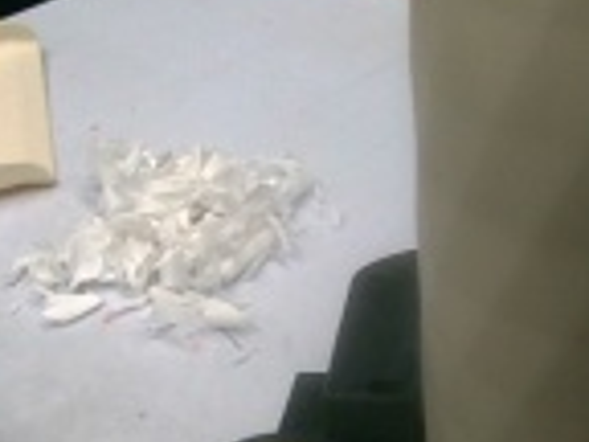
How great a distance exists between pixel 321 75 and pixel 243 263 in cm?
17.4

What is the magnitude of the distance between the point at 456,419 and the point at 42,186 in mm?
431

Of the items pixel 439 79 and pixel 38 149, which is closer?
pixel 439 79

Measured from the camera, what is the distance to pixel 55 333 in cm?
37.7

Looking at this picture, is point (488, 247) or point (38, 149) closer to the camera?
point (488, 247)

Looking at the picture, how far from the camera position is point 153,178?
453mm

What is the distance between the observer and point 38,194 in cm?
46.8

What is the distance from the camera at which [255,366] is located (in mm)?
341

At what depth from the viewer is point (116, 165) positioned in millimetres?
460

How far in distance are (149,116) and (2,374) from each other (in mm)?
197

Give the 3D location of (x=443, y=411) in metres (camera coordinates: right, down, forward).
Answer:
(0.012, 0.015, 0.067)

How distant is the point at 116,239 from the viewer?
423mm

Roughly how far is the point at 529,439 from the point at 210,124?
446 millimetres

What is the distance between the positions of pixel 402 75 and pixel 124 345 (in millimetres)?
238

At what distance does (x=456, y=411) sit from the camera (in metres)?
0.066

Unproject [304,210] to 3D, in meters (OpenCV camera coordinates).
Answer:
(0.006, -0.004, 0.420)

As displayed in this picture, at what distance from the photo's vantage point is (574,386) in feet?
0.192

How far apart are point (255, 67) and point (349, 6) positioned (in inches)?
3.77

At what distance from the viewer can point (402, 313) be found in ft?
0.305

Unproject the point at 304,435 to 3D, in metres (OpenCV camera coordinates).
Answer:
(0.001, 0.019, 0.077)
